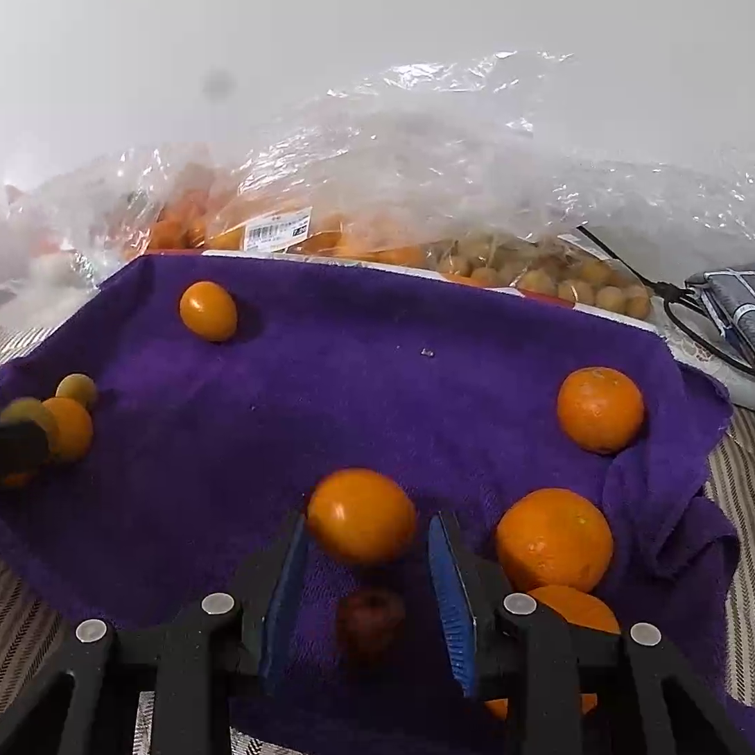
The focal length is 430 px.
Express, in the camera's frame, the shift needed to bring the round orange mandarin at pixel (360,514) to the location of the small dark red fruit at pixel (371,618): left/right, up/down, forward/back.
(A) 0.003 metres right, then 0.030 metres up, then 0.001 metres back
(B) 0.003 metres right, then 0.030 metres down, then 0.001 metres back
B
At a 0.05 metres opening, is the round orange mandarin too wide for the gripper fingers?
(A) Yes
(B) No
B
